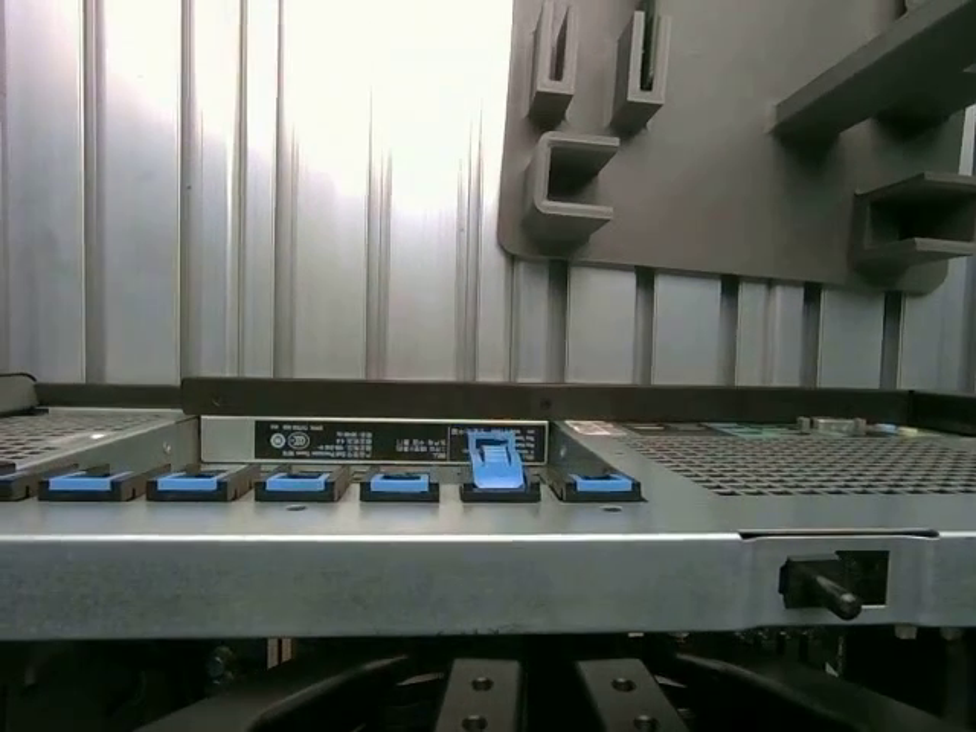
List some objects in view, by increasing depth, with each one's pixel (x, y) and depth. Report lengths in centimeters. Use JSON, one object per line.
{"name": "metal server chassis", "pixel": [683, 558], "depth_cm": 9.9}
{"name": "blue plastic latch", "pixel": [77, 481], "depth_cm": 11.3}
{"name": "blue plastic latch", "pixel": [182, 481], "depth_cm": 11.5}
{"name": "blue plastic latch", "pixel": [279, 482], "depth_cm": 11.7}
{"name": "blue plastic latch", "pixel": [404, 482], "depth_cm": 11.9}
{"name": "blue plastic latch", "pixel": [607, 482], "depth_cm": 12.1}
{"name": "blue plastic latch", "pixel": [496, 462], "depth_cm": 13.1}
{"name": "gray plastic tool holder", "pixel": [802, 141], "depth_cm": 26.5}

